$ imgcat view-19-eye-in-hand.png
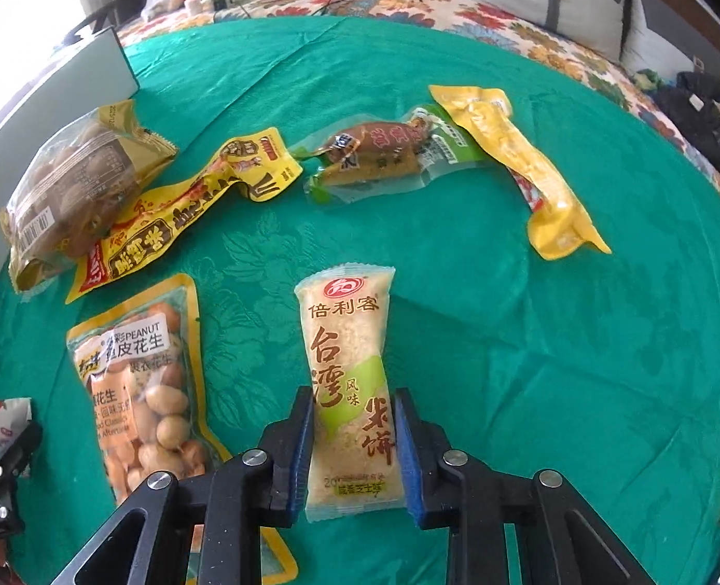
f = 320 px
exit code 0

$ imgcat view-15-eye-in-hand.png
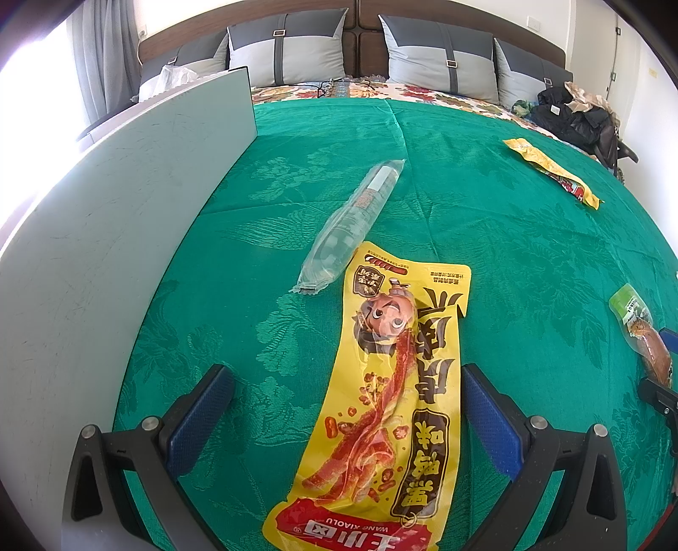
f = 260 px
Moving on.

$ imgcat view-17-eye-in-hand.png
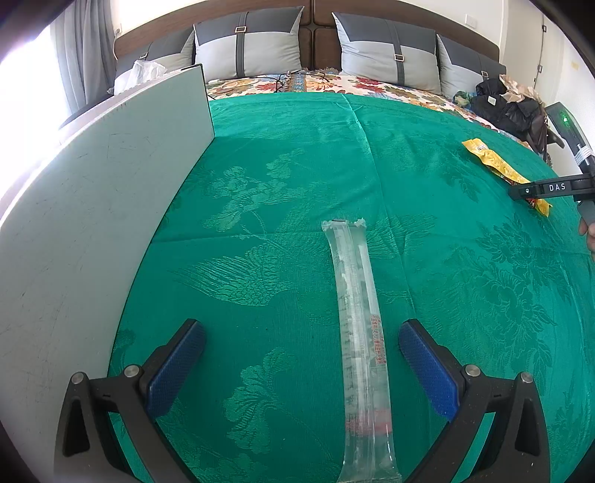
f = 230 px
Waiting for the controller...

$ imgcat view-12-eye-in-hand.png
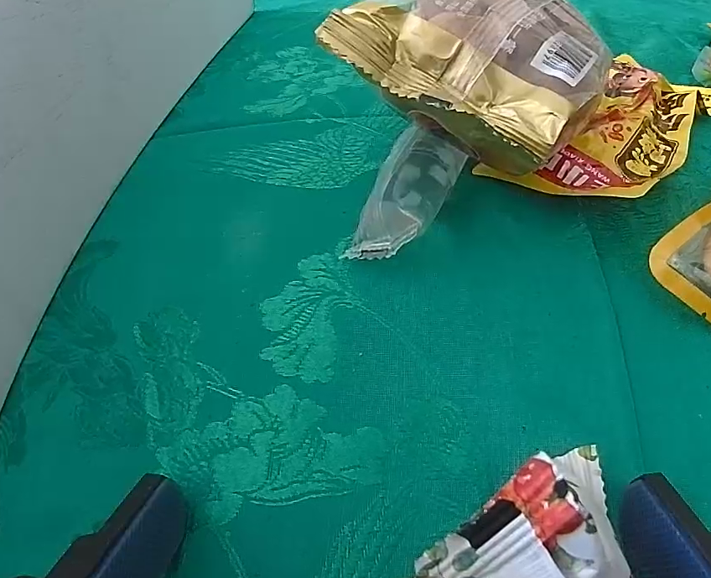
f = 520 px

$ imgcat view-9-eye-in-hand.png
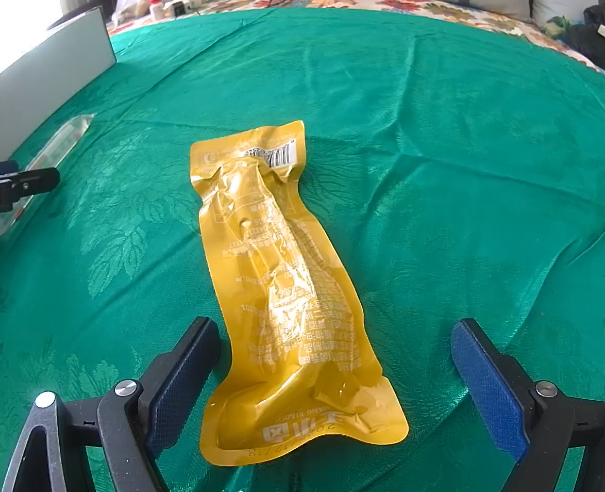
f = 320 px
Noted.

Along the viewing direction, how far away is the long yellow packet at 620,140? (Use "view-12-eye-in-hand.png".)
17.2 centimeters
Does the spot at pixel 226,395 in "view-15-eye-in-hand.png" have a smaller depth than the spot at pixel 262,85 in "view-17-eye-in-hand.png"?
yes
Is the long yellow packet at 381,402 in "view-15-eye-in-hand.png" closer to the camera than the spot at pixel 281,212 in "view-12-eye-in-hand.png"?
yes
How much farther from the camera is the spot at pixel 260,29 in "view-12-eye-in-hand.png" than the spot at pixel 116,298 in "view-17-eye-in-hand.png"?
19.5 centimeters
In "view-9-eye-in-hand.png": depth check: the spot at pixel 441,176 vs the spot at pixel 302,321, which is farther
the spot at pixel 441,176
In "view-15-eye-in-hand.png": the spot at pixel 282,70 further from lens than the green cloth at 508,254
yes
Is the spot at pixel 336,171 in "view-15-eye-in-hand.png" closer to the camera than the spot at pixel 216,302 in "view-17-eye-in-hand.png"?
no
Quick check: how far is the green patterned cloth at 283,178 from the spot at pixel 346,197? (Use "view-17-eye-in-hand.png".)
5.6 centimeters
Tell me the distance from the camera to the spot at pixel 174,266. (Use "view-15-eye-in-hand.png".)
15.3 centimeters
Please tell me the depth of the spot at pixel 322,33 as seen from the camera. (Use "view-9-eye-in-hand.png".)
32.2 centimeters
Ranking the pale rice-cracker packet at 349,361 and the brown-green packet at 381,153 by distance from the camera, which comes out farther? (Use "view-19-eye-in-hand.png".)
the brown-green packet
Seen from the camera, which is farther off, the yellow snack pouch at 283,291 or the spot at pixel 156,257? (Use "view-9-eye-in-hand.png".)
the spot at pixel 156,257
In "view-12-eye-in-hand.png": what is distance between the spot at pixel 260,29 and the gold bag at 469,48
22.3 centimeters
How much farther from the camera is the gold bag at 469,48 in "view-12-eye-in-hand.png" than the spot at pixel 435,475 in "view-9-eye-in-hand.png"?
4.6 centimeters
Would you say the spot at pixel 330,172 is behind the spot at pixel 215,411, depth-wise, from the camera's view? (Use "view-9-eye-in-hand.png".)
yes
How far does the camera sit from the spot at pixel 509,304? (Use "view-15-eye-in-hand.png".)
13.2 centimeters
